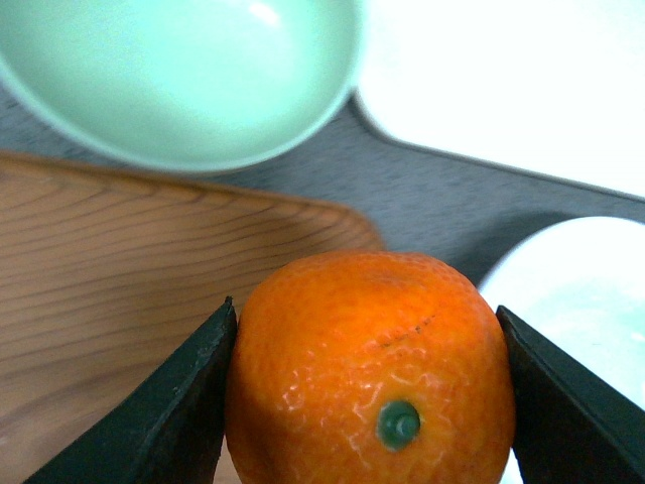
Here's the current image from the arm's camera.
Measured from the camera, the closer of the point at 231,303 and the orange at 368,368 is the orange at 368,368.
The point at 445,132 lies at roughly 8.8 inches from the camera.
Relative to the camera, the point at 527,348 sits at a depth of 3.3 inches.
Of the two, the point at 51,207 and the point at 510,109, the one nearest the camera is the point at 51,207.
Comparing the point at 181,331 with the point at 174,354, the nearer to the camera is the point at 174,354.
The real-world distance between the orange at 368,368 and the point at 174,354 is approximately 1.5 inches.
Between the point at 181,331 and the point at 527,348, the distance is 5.1 inches.
